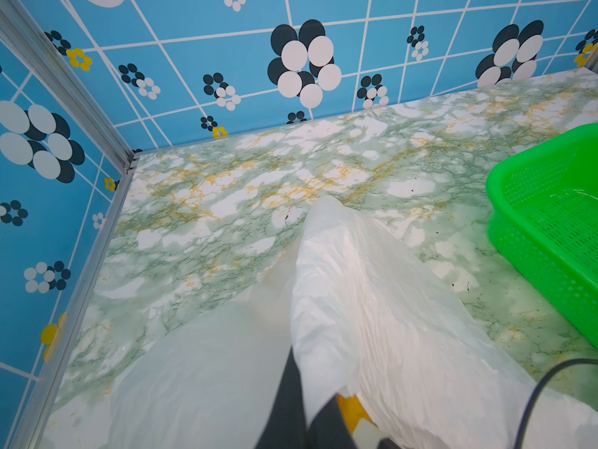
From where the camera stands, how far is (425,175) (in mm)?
453

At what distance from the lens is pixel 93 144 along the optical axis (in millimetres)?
545

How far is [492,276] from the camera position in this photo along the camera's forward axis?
1.132ft

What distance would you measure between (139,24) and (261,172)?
32.3cm

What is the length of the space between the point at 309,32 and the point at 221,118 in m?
0.258

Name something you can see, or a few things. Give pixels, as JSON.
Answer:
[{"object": "bag", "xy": [387, 311]}]

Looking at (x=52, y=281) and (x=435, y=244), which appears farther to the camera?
(x=52, y=281)

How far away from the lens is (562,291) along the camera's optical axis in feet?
0.933

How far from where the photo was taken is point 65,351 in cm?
37.2

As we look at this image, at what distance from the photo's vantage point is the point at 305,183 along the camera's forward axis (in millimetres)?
476

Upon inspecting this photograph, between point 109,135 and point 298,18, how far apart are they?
0.470 m

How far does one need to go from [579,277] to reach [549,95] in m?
0.515

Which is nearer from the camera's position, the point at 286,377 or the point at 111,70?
the point at 286,377

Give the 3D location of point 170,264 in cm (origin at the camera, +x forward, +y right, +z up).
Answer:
(41.6, -20.7, -5.8)

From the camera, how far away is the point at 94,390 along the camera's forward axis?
33.1cm

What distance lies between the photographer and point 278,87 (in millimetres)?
551

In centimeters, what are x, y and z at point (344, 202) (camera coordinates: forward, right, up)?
(44.3, 8.2, 3.9)

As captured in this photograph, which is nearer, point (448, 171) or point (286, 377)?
point (286, 377)
